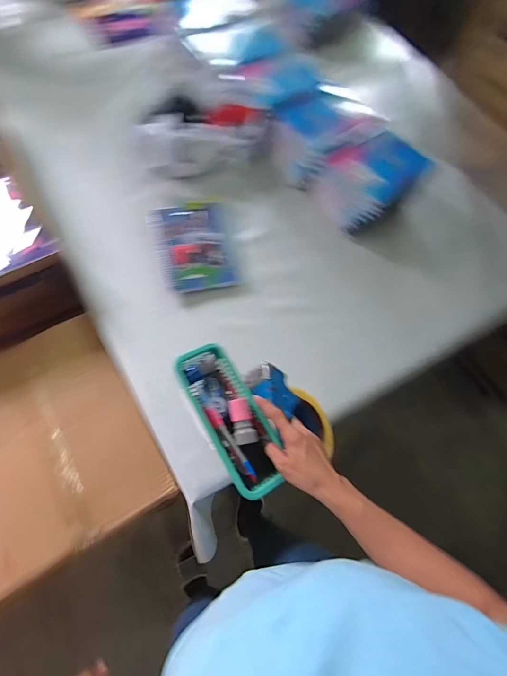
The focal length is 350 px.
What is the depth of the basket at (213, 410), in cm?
53.1
